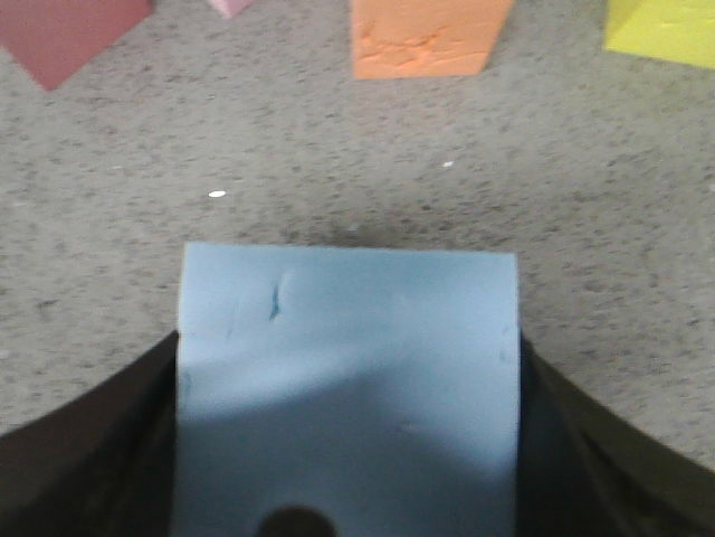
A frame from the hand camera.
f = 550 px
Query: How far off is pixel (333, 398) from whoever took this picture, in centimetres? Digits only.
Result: 9.2
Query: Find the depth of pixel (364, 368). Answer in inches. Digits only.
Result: 3.7
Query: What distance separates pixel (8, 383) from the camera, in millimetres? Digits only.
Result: 220
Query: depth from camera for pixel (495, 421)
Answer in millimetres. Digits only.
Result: 94
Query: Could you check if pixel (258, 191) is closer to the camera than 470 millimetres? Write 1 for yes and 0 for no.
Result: 1
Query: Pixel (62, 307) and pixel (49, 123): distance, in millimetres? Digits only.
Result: 83
